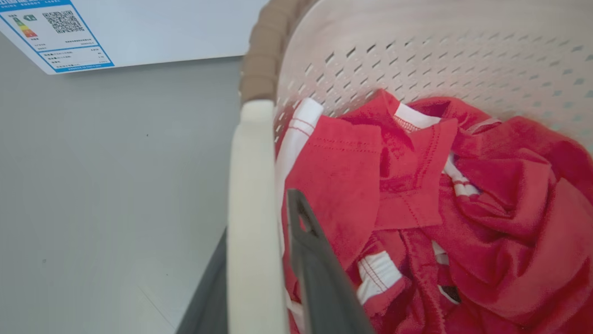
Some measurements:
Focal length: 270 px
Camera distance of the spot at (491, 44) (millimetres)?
approximately 185 mm
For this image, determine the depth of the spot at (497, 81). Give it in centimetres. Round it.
approximately 21 cm
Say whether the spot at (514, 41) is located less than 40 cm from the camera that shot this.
yes
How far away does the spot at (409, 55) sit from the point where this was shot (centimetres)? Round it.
approximately 18 cm
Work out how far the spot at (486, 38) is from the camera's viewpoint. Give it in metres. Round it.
approximately 0.18 m
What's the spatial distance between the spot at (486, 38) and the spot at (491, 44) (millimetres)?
approximately 7 mm
